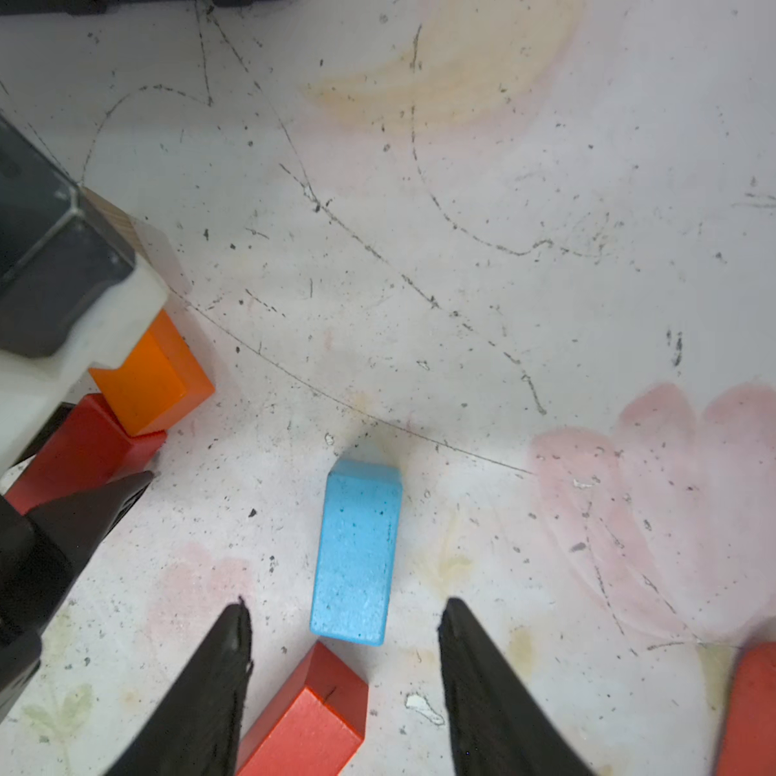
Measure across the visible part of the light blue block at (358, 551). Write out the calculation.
Real size ≈ 2.8 cm
Edge pixels: (319, 547), (393, 556)
Size in pixels = √((393 − 319)² + (556 − 547)²) = 75 px
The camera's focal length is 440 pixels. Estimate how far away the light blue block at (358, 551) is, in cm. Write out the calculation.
Depth = focal length × real size / size in pixels = 440 × 2.8 / 75 = 16.4 cm
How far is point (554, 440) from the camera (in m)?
0.18
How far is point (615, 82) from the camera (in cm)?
18.1
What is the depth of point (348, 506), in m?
0.16
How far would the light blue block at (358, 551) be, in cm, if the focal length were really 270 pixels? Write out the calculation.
Depth = focal length × real size / size in pixels = 270 × 2.8 / 75 = 10.1 cm
